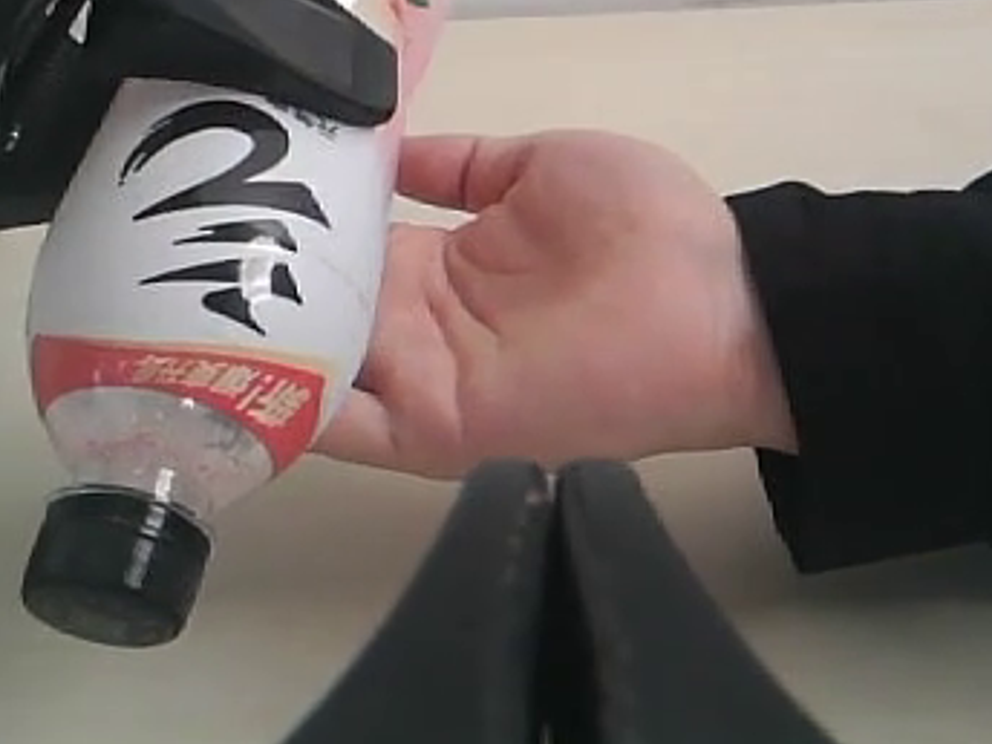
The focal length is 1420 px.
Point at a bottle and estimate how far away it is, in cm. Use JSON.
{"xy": [206, 289], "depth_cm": 23.4}
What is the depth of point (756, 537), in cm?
39.1
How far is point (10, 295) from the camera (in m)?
0.496
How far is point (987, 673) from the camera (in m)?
0.352
